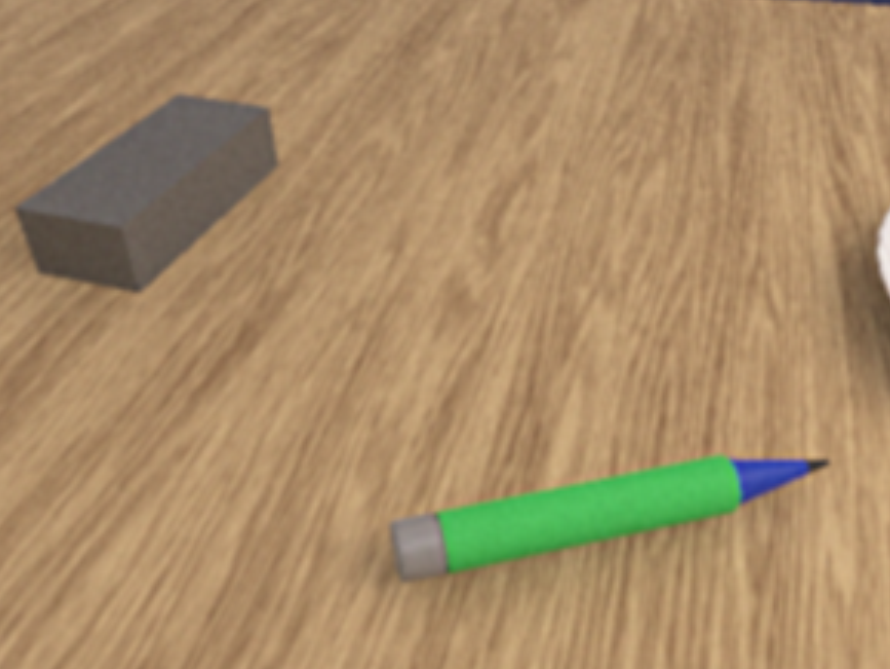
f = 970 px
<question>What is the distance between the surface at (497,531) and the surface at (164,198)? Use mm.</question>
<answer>191 millimeters.</answer>
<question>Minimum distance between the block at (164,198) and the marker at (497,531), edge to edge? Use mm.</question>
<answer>155 millimeters.</answer>
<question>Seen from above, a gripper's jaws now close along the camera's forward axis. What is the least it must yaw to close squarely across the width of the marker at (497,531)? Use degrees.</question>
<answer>13°.</answer>
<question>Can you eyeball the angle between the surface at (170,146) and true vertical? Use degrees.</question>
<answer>90°.</answer>
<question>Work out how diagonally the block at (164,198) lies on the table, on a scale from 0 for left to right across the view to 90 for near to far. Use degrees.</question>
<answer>69°.</answer>
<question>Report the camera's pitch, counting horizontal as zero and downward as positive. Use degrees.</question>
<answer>36°.</answer>
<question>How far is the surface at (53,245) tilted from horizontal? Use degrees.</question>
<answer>90°.</answer>
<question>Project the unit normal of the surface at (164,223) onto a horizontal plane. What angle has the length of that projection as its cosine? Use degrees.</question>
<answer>0°.</answer>
